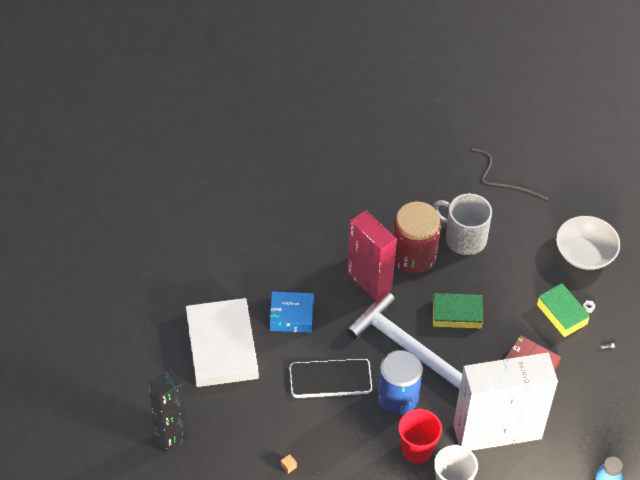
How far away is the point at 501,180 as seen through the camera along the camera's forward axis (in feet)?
10.36

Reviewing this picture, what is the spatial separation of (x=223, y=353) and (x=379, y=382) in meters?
0.29

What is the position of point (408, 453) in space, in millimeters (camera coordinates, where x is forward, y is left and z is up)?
(2766, -155, -375)

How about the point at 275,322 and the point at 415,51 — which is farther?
the point at 415,51

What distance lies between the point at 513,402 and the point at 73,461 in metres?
0.78

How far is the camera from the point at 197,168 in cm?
316.3

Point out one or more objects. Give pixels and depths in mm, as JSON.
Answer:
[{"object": "box", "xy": [504, 401], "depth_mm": 2680}]

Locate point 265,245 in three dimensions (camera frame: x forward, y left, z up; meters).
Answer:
(3.058, 0.106, -0.011)

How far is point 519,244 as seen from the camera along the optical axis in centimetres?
306.9

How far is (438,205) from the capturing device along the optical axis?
9.963ft

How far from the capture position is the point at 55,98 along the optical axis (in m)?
3.26

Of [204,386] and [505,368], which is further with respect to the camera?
[204,386]

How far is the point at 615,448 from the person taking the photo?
281.7 centimetres

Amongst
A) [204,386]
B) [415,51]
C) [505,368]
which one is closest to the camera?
[505,368]

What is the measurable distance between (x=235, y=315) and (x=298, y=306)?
0.389 ft

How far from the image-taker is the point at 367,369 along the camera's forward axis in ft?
9.49

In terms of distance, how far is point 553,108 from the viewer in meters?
3.27

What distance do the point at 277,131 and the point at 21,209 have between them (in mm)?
539
